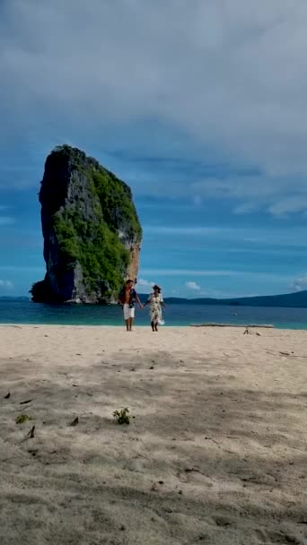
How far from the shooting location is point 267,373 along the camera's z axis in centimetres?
792

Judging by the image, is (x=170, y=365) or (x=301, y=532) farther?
(x=170, y=365)

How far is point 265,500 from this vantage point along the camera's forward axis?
3.08 m

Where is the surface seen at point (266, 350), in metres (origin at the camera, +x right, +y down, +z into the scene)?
(3.13, 2.18, 11.48)

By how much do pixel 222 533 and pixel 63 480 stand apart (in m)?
1.34

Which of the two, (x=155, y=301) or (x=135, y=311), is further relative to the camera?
(x=135, y=311)

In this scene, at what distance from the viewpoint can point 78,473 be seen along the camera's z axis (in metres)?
3.44

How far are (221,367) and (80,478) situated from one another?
5.34m

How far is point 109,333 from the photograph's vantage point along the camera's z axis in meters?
17.5

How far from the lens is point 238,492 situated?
319 centimetres

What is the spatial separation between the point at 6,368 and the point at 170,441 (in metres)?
4.61

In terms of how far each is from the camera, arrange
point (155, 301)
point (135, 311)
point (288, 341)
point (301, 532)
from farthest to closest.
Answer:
point (135, 311) > point (155, 301) > point (288, 341) > point (301, 532)

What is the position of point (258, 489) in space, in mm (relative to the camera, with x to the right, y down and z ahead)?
(823, 1713, 3252)

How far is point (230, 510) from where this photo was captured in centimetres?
295

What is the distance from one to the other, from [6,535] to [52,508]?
392 mm

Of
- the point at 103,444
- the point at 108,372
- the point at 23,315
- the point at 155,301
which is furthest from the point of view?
the point at 23,315

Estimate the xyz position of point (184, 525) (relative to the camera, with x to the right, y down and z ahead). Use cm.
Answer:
(20, 167, 273)

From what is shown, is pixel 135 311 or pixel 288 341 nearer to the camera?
pixel 288 341

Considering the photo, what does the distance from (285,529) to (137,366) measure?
570 centimetres

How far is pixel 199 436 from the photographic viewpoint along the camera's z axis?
437 centimetres

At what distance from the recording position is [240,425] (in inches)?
187

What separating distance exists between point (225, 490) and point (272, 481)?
1.49 ft

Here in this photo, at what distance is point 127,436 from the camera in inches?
171
